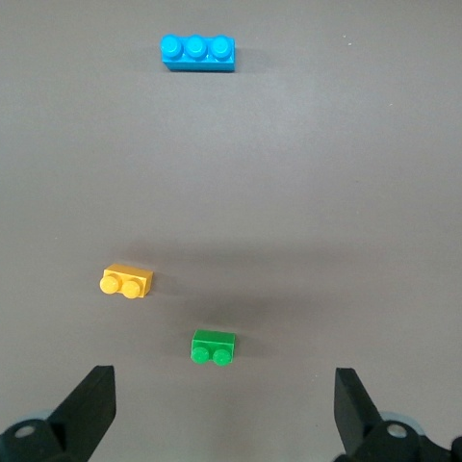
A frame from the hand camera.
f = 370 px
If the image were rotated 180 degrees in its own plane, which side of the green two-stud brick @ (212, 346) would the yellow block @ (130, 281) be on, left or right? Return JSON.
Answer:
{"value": "right"}
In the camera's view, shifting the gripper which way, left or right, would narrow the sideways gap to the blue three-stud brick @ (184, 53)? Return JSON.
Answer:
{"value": "left"}
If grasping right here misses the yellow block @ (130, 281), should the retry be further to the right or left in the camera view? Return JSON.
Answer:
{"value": "left"}
